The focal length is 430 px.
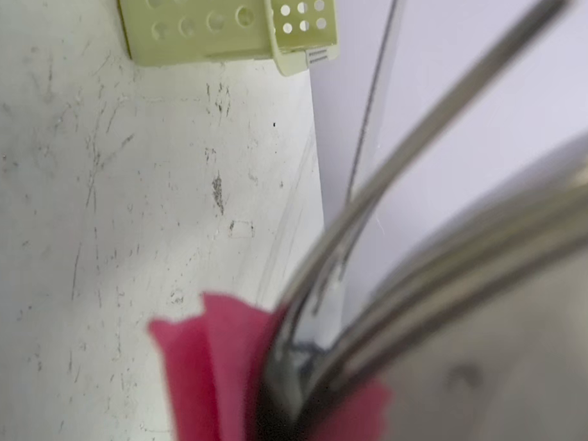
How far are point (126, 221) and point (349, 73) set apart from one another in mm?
528

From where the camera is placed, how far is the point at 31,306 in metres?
0.17

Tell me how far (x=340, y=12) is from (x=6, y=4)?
0.58m

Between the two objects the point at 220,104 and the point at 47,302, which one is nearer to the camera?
the point at 47,302

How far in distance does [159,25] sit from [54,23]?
4.9 cm

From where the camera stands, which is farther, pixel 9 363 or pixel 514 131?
pixel 514 131

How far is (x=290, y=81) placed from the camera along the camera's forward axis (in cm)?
52.2

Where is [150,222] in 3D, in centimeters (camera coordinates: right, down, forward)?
(-7.9, -0.1, 24.5)

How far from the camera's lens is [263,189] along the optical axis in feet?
1.38

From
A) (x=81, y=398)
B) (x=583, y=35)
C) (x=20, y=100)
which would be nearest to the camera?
(x=20, y=100)

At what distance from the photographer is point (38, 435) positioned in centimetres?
17.8

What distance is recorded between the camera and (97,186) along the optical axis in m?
0.20

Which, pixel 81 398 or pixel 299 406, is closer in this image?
pixel 299 406

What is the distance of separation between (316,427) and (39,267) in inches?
5.54

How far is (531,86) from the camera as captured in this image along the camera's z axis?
60.8cm

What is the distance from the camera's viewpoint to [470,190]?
0.67 metres

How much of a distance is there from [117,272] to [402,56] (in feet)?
1.84

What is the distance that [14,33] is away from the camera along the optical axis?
161mm

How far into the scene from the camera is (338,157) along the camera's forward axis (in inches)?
28.02

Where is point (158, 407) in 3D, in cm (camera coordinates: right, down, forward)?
(-7.3, 9.2, 25.3)

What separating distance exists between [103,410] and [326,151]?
55.4 centimetres

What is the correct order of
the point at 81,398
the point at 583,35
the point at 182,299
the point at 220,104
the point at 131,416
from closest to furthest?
1. the point at 81,398
2. the point at 131,416
3. the point at 182,299
4. the point at 220,104
5. the point at 583,35

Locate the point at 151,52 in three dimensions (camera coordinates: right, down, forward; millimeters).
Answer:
(-74, -82, 219)
